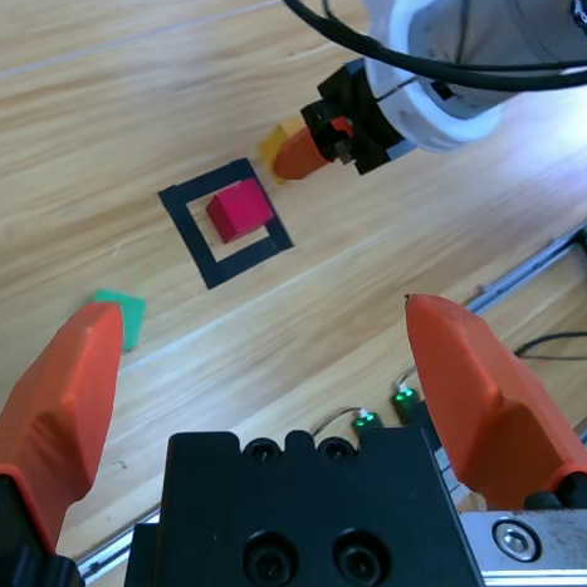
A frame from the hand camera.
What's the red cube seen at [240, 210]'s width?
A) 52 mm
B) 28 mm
A)
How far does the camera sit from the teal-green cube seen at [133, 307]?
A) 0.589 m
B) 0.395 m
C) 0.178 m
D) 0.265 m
B)
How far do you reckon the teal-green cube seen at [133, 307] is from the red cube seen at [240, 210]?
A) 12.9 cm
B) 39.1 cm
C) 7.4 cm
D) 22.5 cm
A)
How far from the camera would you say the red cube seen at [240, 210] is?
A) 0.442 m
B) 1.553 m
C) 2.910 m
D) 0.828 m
A)
